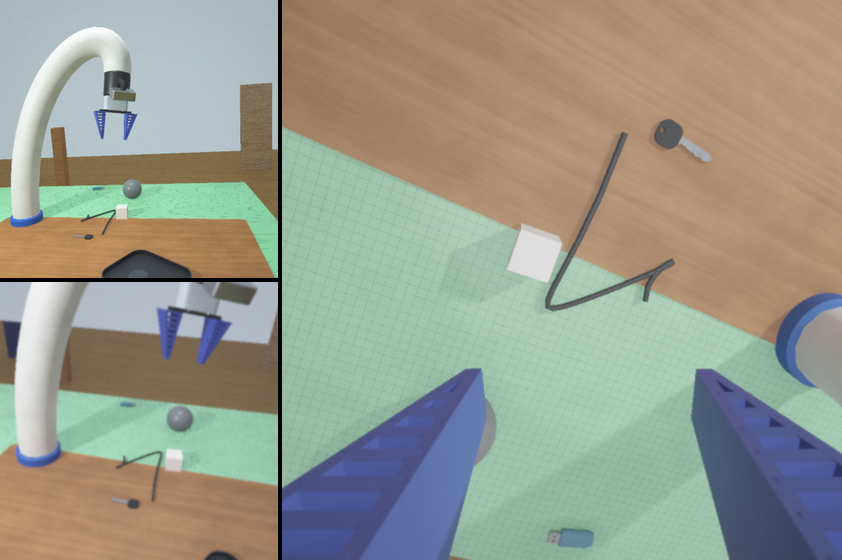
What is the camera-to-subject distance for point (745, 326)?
377 mm

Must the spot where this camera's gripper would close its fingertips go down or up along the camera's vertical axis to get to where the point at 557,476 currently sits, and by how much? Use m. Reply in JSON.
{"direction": "down", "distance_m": 0.156}

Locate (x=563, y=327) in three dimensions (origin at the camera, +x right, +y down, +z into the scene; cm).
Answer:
(0.2, 4.1, 36.3)

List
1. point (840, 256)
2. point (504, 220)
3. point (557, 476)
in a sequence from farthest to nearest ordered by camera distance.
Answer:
point (557, 476) → point (840, 256) → point (504, 220)

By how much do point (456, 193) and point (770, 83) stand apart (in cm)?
25.8

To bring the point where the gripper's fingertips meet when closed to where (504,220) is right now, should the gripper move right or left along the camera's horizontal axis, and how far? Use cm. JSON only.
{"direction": "left", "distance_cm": 5.3}

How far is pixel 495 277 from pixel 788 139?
0.26 meters

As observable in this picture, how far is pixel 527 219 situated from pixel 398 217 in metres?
0.10

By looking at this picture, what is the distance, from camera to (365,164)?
0.31 m

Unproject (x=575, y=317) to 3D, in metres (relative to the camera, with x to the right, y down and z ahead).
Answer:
(0.012, 0.033, 0.362)

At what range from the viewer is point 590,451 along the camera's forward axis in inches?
15.79

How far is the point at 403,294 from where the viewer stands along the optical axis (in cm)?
34.3

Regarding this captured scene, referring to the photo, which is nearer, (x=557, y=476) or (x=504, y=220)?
(x=504, y=220)

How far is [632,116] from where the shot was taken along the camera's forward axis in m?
0.32

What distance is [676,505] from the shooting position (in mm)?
429

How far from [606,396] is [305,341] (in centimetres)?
25.4

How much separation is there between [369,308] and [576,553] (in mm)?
321

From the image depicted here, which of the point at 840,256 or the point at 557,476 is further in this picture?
the point at 557,476

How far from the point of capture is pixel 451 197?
0.32 meters

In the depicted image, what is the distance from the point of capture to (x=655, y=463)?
16.23 inches

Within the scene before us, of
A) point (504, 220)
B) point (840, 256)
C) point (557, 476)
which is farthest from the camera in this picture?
point (557, 476)

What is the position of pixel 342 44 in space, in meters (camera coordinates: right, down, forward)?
(-0.146, -0.157, 0.291)

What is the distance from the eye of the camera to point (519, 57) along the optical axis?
0.30 m

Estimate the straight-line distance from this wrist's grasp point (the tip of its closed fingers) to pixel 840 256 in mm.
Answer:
351

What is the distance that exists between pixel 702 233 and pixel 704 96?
0.11 m
